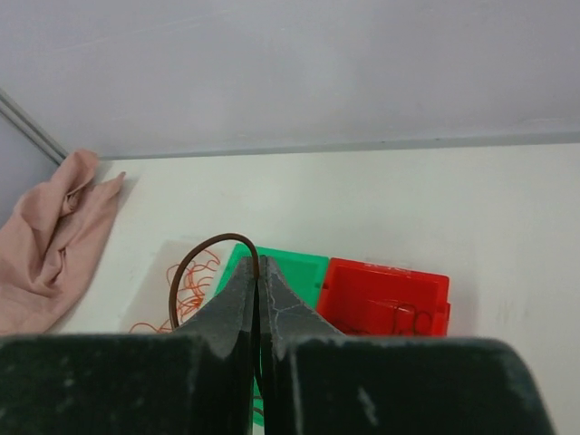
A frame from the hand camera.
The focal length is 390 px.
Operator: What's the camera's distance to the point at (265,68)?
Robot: It's roughly 0.558 m from the lens.
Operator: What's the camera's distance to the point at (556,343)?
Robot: It's roughly 0.397 m from the lens.
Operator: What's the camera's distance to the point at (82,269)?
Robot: It's roughly 0.618 m from the lens.
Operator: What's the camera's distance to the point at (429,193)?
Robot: It's roughly 0.537 m from the lens.
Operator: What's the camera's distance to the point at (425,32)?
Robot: It's roughly 0.469 m from the lens.
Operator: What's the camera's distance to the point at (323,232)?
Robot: It's roughly 0.549 m from the lens.
